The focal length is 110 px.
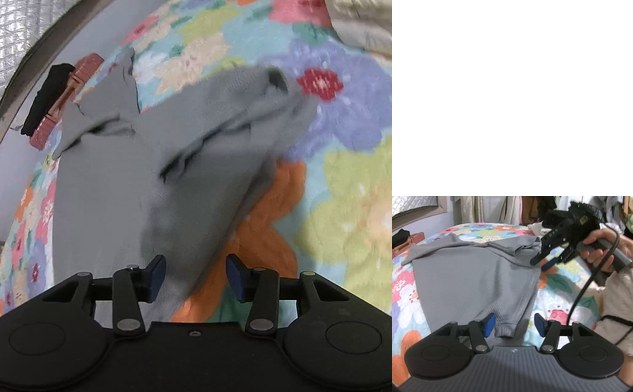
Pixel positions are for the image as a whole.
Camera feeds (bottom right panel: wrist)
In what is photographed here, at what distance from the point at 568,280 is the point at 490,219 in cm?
143.6

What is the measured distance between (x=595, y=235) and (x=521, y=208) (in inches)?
38.73

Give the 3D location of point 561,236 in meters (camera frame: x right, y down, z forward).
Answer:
(0.092, -0.108, 0.188)

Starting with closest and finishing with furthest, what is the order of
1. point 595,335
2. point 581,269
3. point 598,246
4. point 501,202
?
point 595,335 < point 598,246 < point 581,269 < point 501,202

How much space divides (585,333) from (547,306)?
0.166m

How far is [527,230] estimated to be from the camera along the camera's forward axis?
66.0 cm

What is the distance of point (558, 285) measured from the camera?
0.961ft

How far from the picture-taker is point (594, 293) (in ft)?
0.917

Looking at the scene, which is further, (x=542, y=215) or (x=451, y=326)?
(x=542, y=215)

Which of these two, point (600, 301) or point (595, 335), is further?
point (600, 301)

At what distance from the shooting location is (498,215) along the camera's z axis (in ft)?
4.035

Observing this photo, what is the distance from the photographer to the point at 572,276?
33.3cm

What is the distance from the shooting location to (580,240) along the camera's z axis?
19.2 centimetres

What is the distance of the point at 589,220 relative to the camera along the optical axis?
0.481 feet

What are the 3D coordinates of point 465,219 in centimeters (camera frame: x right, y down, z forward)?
(-56.1, -82.4, 102.0)

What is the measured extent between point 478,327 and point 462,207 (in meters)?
1.396

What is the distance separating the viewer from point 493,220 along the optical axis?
4.236 ft

